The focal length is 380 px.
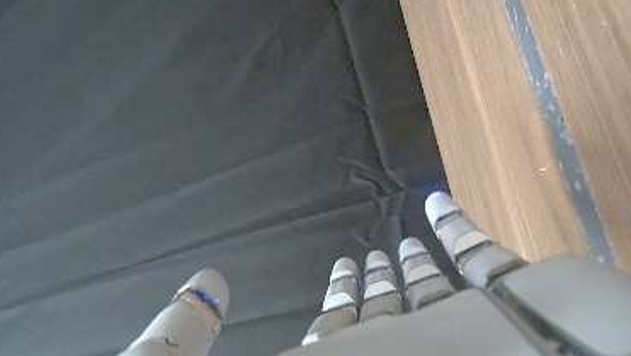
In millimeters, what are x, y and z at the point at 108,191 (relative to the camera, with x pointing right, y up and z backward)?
(-305, -20, -562)

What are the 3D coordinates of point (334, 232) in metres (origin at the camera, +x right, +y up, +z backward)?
(0.024, -0.064, -0.470)

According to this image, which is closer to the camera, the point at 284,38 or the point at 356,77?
the point at 356,77

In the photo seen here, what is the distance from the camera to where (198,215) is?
517 mm

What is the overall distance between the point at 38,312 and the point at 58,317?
0.035m

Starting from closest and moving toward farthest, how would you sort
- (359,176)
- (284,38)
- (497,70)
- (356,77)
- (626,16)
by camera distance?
(626,16) → (497,70) → (359,176) → (356,77) → (284,38)

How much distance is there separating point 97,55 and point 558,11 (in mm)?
688

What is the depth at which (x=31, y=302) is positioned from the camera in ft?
1.711

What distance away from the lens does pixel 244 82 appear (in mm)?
581

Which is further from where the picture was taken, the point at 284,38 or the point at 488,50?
the point at 284,38

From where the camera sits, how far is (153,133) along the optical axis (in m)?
0.583

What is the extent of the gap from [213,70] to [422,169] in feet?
1.132

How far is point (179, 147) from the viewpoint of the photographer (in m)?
0.564

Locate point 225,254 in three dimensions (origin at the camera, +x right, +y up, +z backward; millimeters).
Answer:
(-118, -93, -488)

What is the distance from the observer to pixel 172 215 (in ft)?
1.724

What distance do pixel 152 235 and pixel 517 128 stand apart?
45.9 centimetres

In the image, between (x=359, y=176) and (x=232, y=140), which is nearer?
(x=359, y=176)

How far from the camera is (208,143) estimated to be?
1.823ft

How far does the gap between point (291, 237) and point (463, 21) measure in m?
0.286

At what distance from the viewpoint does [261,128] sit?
1.789ft

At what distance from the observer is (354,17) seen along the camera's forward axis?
0.580 metres

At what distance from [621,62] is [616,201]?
0.055m

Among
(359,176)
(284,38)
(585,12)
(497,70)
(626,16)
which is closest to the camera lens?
(626,16)
